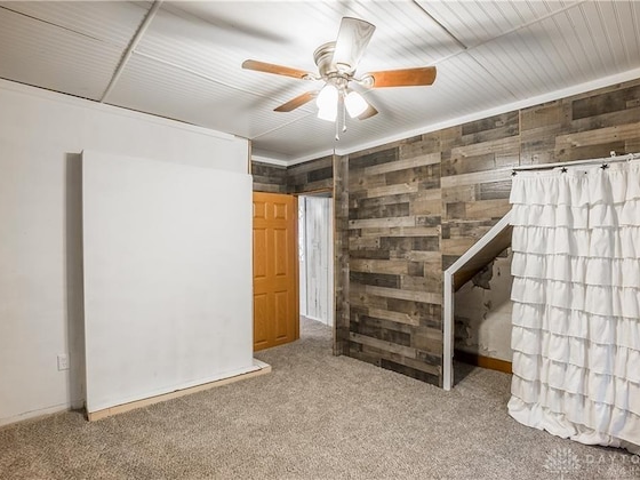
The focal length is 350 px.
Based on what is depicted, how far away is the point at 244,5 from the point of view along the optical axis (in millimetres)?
1616

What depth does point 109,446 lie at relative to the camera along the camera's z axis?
2.23 metres

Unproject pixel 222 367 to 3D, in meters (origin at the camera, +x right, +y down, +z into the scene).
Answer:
(-0.95, 1.23, 3.36)

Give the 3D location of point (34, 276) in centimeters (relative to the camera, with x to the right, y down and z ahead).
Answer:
(-208, 26, 251)

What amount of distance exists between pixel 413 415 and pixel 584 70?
2.64 m

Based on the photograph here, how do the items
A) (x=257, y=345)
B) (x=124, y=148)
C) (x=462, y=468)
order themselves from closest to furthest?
(x=462, y=468)
(x=124, y=148)
(x=257, y=345)

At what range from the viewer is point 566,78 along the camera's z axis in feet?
7.80

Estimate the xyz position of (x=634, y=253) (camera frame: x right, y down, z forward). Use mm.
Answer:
(1880, 79, 2133)

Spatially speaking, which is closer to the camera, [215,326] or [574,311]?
[574,311]

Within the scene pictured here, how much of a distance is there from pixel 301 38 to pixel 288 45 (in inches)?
4.1

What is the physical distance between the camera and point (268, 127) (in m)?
3.36

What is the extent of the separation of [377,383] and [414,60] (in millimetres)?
2671

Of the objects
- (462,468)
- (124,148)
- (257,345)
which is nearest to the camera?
(462,468)

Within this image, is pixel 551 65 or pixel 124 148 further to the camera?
pixel 124 148

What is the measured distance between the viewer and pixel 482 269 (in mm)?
3796

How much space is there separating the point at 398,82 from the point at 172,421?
2.71 metres

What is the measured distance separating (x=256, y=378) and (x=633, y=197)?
3195 mm

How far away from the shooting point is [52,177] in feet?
8.47

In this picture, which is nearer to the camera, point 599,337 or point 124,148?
point 599,337

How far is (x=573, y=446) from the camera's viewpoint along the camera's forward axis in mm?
2292

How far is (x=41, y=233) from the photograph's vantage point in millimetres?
2538

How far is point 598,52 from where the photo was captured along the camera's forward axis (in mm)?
2055

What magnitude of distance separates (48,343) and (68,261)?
620mm
